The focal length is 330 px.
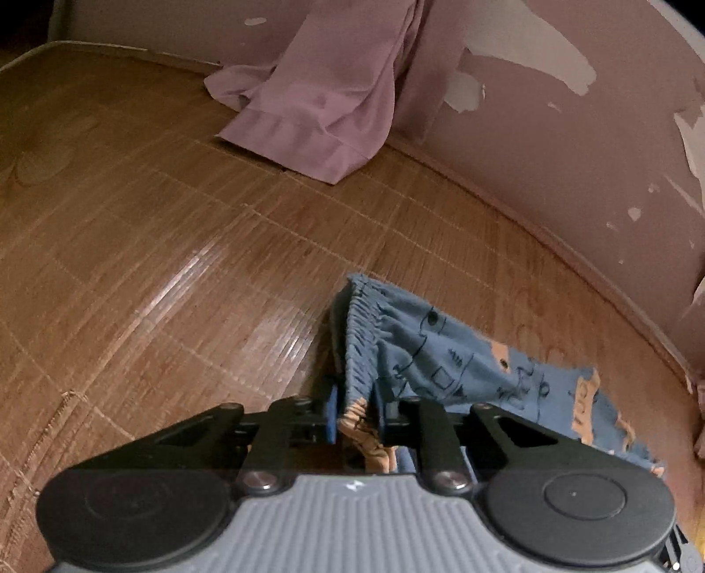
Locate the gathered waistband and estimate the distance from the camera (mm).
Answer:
(361, 334), 158 mm

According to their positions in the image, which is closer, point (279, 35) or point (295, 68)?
point (295, 68)

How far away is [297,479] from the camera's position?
0.060m

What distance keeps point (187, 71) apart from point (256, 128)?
26.4 cm

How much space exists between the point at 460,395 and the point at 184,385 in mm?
159

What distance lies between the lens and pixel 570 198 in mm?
419

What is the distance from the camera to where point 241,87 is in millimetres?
317

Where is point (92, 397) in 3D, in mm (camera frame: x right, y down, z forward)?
(-138, 48, 122)

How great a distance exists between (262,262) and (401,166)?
236mm

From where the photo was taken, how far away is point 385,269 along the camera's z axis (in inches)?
10.09

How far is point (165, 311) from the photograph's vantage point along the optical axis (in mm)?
168

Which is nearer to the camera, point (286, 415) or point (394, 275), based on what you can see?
point (286, 415)

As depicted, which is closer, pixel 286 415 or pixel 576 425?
pixel 286 415

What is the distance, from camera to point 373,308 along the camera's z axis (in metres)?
0.175

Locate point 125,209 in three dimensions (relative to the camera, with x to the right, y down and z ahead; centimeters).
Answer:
(-17.5, -7.2, 19.2)

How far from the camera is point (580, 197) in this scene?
0.410 meters

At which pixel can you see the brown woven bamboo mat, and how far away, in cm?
(176, 221), 20.5 cm

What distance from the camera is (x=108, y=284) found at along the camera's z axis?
6.26 inches

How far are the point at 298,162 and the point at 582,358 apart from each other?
36.8 centimetres
